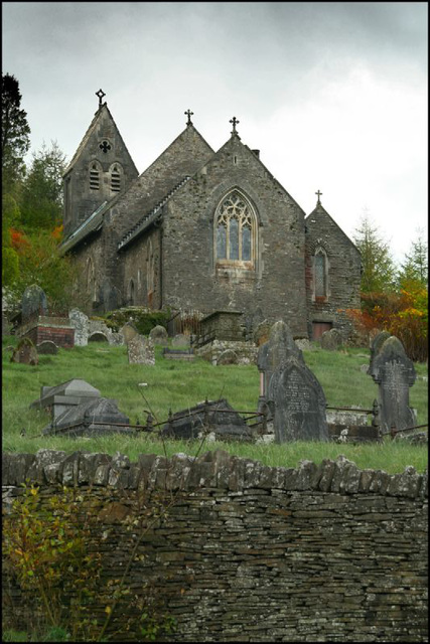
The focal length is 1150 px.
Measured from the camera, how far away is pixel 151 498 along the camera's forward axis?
12.4m

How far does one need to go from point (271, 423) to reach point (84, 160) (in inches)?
1875

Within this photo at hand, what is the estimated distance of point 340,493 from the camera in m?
12.7

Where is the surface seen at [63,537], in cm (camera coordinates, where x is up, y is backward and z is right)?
(-228, -1212, -160)

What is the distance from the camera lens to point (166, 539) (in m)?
12.4

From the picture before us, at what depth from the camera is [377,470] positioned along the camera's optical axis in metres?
13.0

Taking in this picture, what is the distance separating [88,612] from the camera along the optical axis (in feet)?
39.0

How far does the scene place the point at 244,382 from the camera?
30.0m

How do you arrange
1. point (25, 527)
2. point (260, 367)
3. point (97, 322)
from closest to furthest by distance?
1. point (25, 527)
2. point (260, 367)
3. point (97, 322)

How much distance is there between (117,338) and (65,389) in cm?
1654

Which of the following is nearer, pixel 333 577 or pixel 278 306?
pixel 333 577

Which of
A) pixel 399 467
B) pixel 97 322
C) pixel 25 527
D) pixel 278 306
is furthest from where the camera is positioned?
pixel 278 306

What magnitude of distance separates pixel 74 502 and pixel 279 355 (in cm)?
1113

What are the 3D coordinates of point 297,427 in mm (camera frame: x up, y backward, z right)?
(-1745, -19031, 1369)

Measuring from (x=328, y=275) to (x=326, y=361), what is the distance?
54.6 feet

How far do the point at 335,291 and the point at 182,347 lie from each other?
14.9 meters

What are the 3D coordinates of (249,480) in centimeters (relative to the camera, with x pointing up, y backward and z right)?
(-174, -1259, 38)

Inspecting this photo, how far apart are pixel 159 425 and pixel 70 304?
3155 centimetres

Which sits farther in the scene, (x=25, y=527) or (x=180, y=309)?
(x=180, y=309)

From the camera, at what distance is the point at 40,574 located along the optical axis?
38.9ft

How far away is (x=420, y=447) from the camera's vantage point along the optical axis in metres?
17.0

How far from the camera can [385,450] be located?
1609 cm
